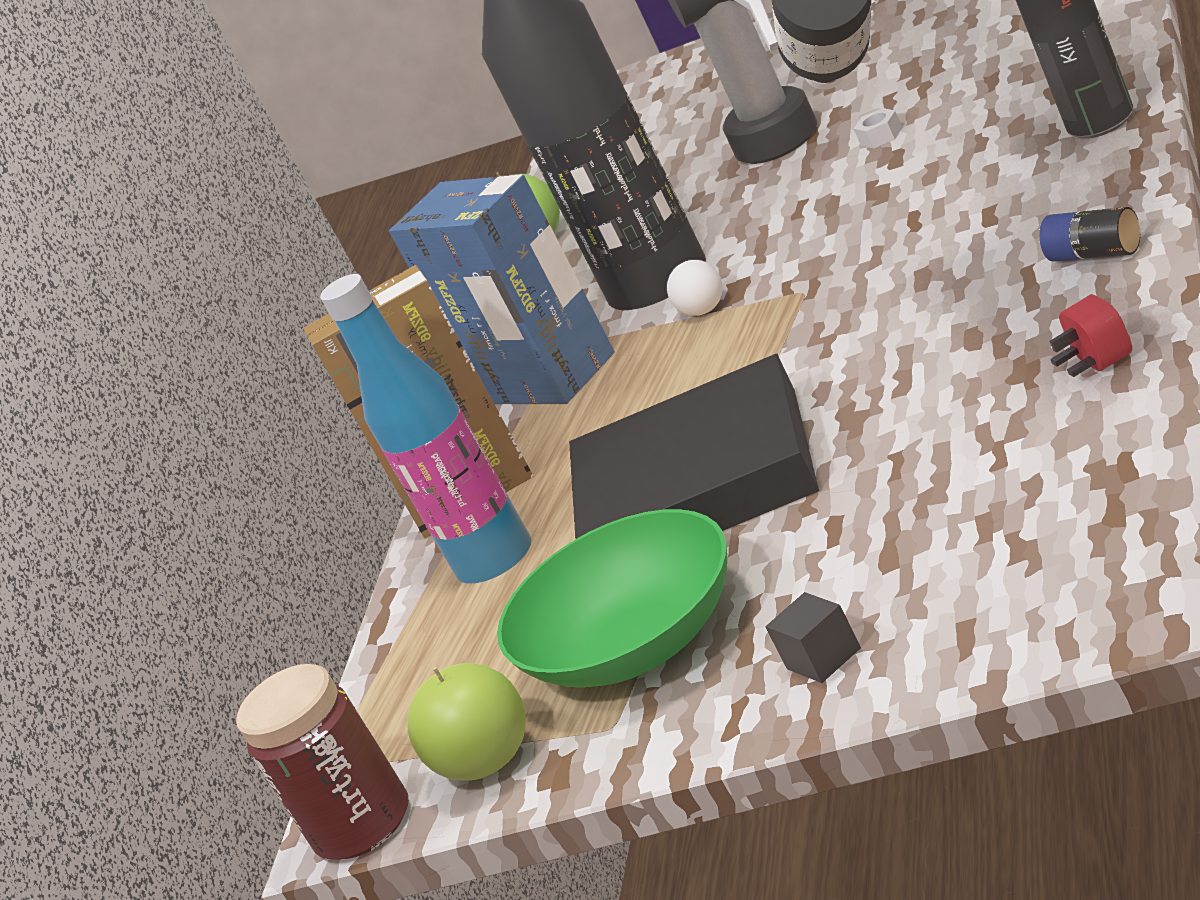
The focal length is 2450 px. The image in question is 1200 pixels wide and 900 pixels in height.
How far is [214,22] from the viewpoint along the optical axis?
2.473m

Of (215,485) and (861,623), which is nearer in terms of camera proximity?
(861,623)

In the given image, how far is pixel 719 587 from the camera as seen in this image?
1.493 metres

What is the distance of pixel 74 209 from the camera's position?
6.939 feet

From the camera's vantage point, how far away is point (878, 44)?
2188 millimetres

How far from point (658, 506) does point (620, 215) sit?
1.225 feet

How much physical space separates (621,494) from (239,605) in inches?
25.35

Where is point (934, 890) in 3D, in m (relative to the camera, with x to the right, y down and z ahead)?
(0.351, 0.462, 2.564)

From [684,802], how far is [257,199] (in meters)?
1.200

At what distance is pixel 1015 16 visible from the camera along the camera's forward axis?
82.90 inches

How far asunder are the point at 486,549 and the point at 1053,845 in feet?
3.525

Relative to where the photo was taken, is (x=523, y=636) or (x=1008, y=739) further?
(x=523, y=636)

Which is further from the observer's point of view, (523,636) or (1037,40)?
(1037,40)

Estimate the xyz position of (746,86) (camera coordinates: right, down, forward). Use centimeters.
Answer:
(12.3, -30.6, 205.7)

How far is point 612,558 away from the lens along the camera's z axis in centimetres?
159.7

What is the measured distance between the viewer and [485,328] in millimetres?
1864

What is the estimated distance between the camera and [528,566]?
5.534 feet
